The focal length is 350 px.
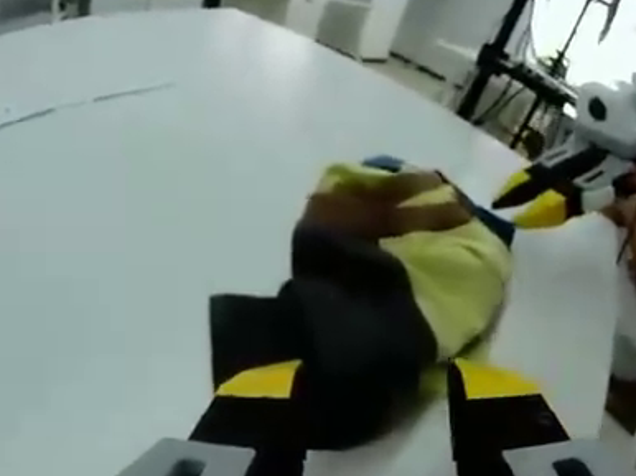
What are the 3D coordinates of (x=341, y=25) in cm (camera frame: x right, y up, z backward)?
(19.4, 247.1, -355.5)

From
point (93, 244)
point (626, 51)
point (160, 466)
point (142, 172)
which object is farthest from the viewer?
point (626, 51)

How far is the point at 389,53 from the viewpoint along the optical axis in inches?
169.91

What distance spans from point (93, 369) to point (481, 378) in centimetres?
17.1

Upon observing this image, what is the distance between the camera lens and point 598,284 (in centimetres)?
29.4

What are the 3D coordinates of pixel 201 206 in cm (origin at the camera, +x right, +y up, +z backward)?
(-8.6, 2.2, -24.6)

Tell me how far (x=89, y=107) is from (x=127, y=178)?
160mm

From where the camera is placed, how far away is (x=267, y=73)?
1.623ft

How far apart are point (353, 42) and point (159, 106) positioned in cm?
389.1

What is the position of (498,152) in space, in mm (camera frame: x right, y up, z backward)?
(288, 139, -500)

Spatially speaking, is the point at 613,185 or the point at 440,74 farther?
the point at 440,74

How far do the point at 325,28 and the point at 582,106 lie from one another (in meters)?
4.205

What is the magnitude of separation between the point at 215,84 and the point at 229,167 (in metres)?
0.198

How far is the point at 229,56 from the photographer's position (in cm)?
52.4

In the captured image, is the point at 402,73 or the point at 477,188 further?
the point at 402,73

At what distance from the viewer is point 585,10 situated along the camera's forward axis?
3.196ft

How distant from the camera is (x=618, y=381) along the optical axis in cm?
55.4

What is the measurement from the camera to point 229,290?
200mm

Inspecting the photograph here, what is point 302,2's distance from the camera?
2.439m

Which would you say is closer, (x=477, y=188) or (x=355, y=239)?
(x=355, y=239)

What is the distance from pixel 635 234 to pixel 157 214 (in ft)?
2.961

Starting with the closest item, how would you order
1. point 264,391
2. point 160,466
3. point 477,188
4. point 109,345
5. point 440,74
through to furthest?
point 160,466
point 264,391
point 109,345
point 477,188
point 440,74

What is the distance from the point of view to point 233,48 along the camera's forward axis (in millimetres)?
564
